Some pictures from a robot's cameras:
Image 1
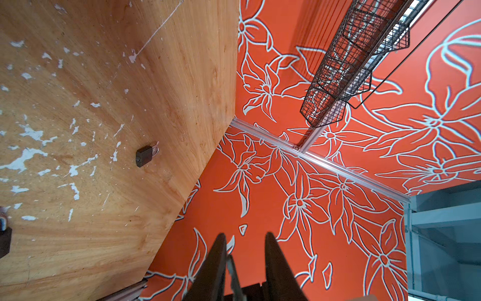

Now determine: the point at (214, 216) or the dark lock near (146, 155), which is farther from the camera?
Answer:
the point at (214, 216)
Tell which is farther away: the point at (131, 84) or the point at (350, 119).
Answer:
the point at (350, 119)
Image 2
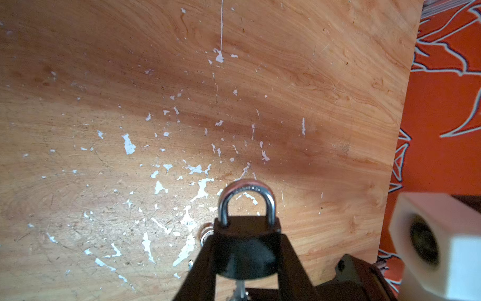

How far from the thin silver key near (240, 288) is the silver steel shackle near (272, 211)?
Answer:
0.054 m
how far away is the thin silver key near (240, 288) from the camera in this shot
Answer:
0.108 m
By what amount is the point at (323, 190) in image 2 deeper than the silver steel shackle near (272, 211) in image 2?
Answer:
0.264 m
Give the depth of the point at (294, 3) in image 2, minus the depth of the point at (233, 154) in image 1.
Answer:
-0.613 m
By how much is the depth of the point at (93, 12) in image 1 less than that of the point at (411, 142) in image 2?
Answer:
0.343 m
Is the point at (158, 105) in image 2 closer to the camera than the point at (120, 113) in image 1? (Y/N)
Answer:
Y
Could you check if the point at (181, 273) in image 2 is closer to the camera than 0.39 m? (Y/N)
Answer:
Y
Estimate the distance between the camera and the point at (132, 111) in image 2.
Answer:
0.185 m
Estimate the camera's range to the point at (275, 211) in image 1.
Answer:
0.758 m
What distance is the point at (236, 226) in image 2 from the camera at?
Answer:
0.089 m
